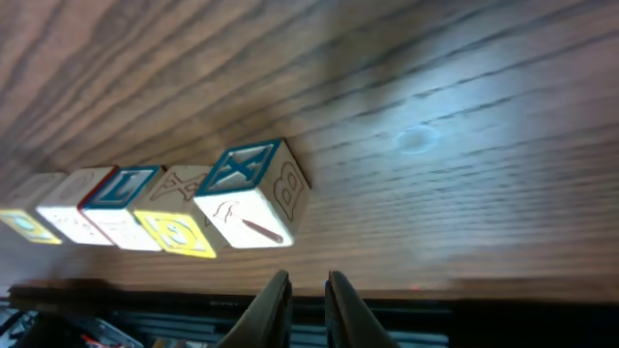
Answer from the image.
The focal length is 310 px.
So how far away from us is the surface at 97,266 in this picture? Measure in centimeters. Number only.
28.0
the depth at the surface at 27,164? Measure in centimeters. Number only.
18.7
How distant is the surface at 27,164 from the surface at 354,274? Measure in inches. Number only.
8.1
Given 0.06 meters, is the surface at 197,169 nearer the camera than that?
no
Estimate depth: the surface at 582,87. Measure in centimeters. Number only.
8.4
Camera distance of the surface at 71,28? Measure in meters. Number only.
0.113
